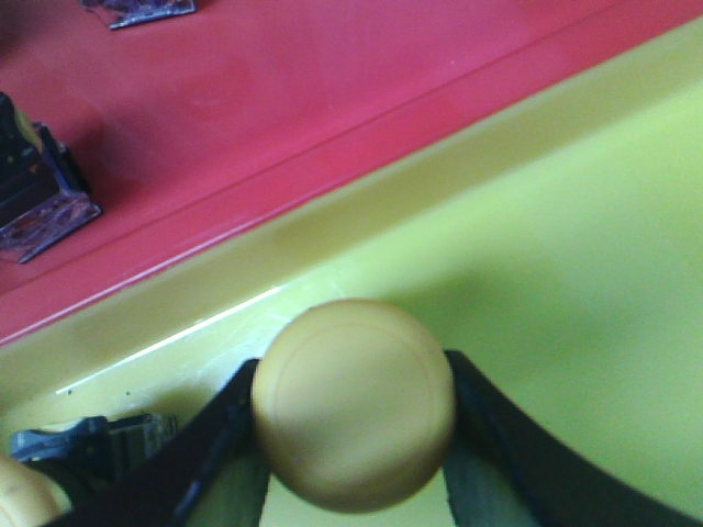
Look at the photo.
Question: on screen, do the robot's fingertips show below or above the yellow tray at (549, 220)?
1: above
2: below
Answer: 2

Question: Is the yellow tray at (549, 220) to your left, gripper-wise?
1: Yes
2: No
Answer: 2

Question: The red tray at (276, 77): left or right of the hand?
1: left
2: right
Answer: 1

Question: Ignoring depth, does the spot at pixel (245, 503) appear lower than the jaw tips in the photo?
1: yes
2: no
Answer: 1

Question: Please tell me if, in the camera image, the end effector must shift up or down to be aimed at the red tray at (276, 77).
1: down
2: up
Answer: 2

